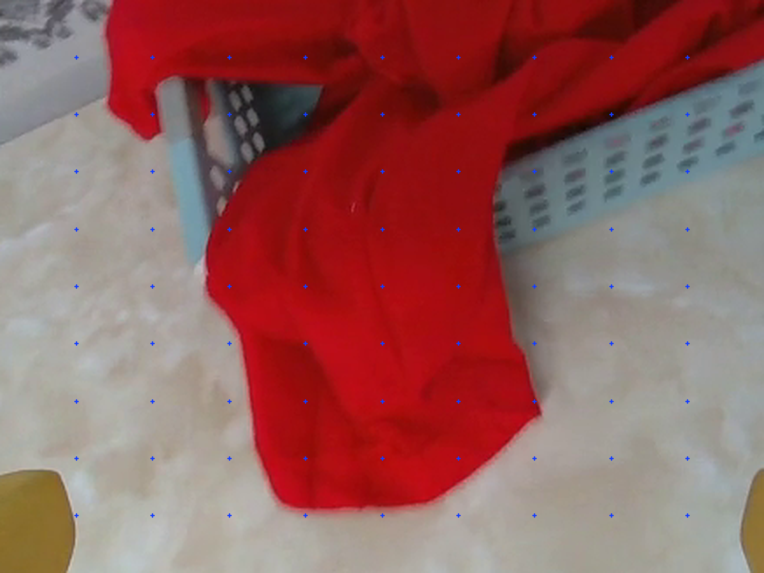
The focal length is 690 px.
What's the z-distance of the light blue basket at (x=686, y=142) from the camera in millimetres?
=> 240
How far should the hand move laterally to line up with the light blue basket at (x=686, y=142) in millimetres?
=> 99 right
